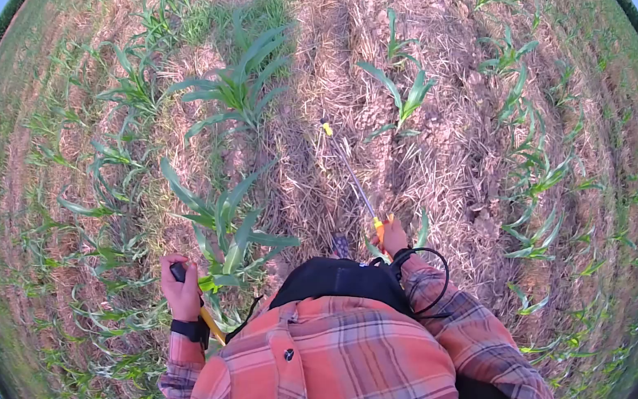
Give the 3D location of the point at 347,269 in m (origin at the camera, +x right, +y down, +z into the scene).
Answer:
(0.043, 0.107, 0.372)

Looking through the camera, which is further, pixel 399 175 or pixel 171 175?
pixel 399 175

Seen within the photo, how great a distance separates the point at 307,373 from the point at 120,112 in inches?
69.08

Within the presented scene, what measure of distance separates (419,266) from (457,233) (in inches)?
36.82

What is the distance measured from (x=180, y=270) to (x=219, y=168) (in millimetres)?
946

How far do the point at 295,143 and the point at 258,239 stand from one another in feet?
1.874

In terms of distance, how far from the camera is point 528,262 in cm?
110.3

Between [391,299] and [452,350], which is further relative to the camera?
[391,299]

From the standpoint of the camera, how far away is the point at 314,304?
31.5 cm

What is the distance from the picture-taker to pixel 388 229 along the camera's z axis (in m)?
0.580

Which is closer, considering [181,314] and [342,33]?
[181,314]

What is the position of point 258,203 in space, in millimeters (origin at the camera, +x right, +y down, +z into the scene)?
(-304, 20, 1246)

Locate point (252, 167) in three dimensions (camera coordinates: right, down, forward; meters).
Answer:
(-0.351, -0.168, 1.299)

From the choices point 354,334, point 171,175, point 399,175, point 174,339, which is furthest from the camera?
point 399,175

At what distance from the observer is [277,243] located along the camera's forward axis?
94.3 centimetres

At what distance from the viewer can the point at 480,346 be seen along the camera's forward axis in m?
0.200

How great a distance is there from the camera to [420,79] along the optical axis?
1.006m

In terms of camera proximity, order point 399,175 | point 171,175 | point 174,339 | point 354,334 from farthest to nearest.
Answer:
point 399,175
point 171,175
point 174,339
point 354,334

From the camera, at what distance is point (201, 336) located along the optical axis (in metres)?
0.359

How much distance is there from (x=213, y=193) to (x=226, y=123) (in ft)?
1.244

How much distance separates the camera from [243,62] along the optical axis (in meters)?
0.885

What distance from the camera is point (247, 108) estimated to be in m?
1.127

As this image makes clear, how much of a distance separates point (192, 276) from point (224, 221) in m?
0.530
